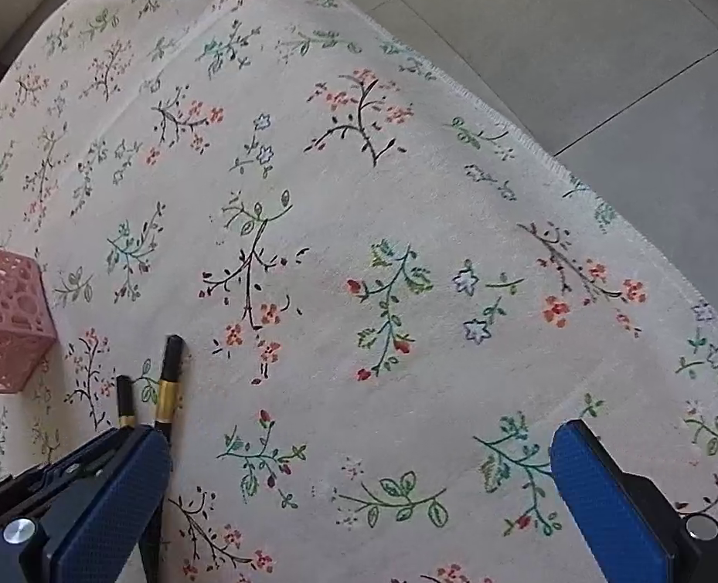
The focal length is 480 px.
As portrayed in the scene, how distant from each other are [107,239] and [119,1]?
20.4 cm

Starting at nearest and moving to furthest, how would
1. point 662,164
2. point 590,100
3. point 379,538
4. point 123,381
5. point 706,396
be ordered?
point 706,396, point 379,538, point 123,381, point 662,164, point 590,100

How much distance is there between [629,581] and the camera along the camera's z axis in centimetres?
6.5

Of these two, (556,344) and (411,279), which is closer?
(556,344)

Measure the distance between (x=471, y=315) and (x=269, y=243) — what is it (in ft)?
0.298

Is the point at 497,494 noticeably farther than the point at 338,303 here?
No

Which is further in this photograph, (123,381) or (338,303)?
(123,381)

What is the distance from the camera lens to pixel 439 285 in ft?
0.575

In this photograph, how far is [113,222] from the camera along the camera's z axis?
24.5cm

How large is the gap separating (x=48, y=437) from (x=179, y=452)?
0.389 feet

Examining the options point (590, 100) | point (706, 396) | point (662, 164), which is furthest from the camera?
point (590, 100)

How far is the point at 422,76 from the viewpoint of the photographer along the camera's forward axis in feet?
0.728

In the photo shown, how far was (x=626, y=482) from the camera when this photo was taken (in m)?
0.078

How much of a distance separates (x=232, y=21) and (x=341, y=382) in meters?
0.216

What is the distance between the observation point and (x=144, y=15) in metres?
0.281

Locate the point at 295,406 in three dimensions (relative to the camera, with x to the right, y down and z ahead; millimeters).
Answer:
(-26, 47, 188)

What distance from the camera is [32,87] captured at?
310 millimetres

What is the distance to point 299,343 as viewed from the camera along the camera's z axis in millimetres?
192

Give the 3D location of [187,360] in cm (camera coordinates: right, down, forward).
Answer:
(-8.0, 3.2, 21.1)

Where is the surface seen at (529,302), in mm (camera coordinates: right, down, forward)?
(60, 4, 162)

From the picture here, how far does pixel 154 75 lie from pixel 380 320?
21.9 centimetres

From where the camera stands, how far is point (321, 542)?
175mm

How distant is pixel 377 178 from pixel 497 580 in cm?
16.5
